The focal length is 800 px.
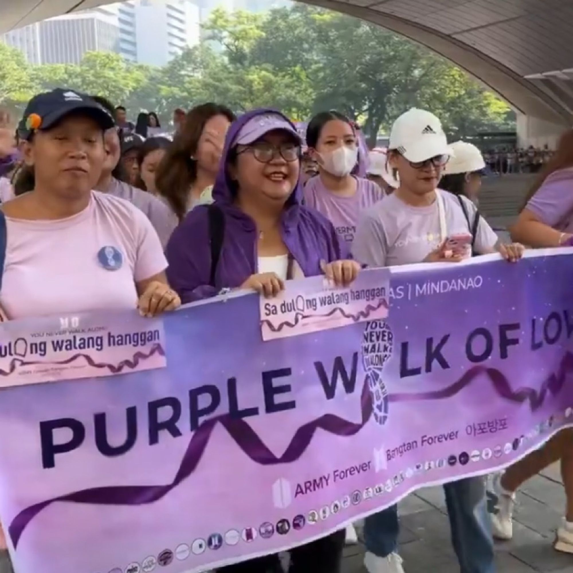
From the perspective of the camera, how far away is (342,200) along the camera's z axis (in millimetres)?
4078

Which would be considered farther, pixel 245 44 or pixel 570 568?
pixel 245 44

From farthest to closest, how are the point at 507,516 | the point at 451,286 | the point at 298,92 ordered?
the point at 298,92 > the point at 507,516 > the point at 451,286

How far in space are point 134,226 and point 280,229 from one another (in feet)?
1.71

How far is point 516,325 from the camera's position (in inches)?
119

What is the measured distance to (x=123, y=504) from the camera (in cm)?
227

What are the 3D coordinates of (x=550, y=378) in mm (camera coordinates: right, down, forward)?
(1049, 363, 3154)

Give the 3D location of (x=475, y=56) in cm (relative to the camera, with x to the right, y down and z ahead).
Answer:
(1036, -1263, 4366)

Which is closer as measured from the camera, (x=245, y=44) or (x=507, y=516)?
(x=507, y=516)

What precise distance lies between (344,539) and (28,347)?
1.38 m

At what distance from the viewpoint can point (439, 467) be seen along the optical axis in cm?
284

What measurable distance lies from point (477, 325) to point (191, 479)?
120 cm

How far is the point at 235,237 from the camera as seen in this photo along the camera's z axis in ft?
8.57

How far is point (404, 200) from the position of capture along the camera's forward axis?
3.14 m

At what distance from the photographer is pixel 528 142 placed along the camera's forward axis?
138ft

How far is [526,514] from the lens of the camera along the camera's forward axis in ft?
12.7

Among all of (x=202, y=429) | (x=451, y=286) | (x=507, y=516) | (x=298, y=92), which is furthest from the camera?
(x=298, y=92)

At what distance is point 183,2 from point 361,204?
4295 centimetres

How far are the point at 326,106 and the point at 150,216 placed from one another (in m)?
37.6

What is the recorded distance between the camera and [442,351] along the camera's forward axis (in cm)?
285

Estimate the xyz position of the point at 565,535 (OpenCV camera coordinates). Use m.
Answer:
(1.21, 1.08, 3.46)

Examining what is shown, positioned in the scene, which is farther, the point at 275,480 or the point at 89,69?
the point at 89,69

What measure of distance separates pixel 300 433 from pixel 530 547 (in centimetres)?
160
